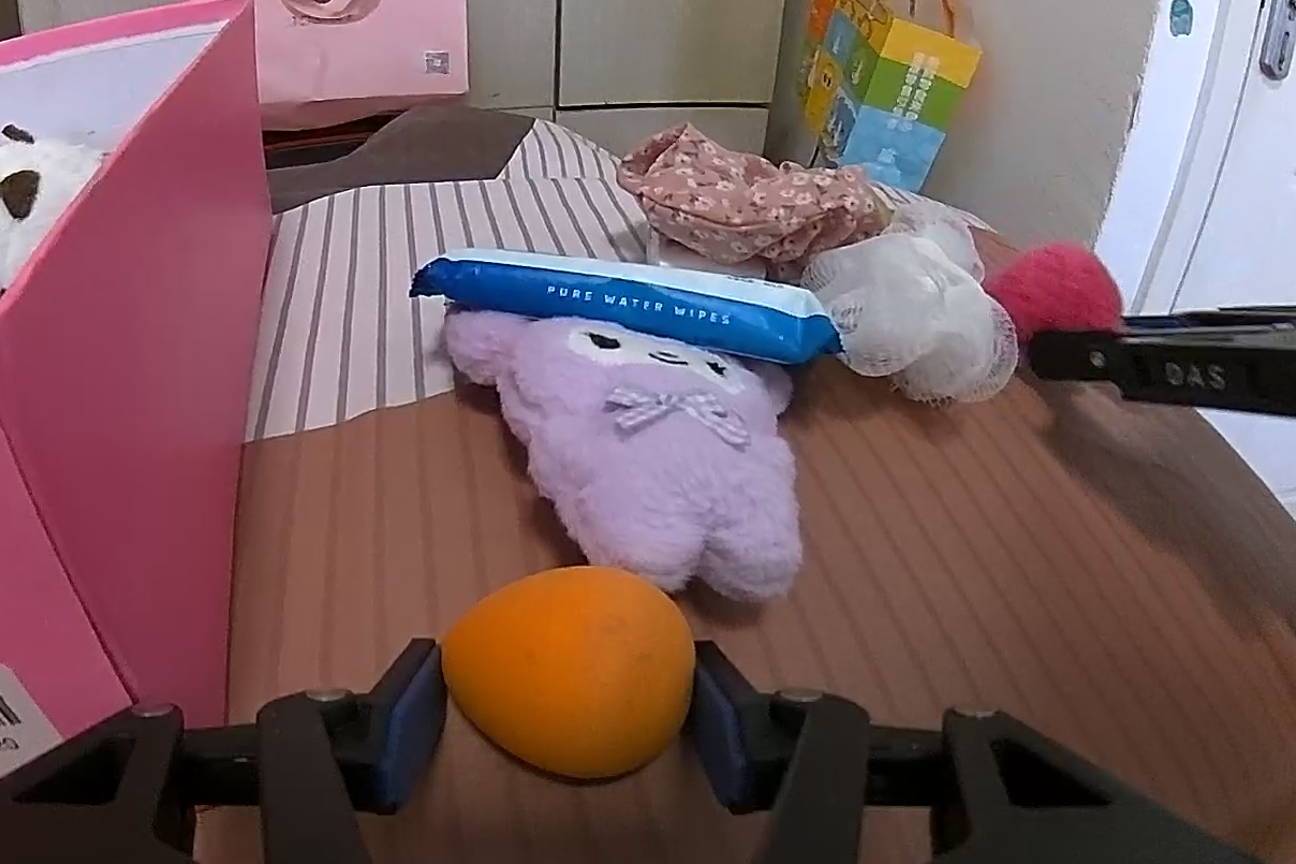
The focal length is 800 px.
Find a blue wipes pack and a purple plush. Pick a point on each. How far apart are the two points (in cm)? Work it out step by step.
Blue wipes pack: at (735, 315), depth ≈ 21.4 cm
Purple plush: at (657, 451), depth ≈ 16.6 cm
Offset in the image plane ≈ 4.8 cm
Depth offset = 21.4 - 16.6 = 4.8 cm
Distance = √(offset in the image plane² + depth offset²) = √(4.8² + 4.8²) = 6.8 cm
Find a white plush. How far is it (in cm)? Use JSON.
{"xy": [25, 179], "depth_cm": 21.7}
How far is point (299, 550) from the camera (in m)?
0.194
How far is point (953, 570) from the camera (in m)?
0.199
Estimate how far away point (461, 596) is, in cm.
18.7
